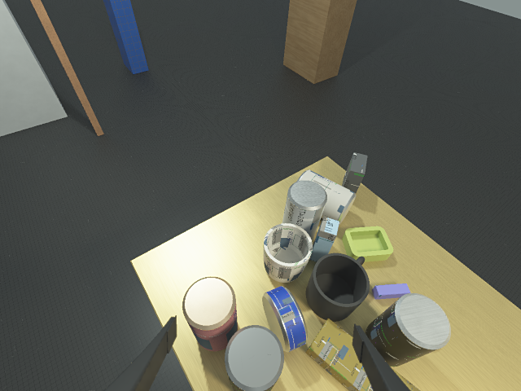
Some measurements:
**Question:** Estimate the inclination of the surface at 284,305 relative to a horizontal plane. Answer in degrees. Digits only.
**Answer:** 7

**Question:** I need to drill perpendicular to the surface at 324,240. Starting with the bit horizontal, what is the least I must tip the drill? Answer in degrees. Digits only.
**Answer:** 0

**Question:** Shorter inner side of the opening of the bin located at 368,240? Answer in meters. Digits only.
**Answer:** 0.04

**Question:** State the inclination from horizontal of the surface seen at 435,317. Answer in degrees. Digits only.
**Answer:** 0

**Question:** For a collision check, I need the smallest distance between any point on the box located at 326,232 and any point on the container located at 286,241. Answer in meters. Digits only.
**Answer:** 0.01

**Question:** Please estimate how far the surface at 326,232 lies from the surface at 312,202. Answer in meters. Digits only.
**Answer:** 0.05

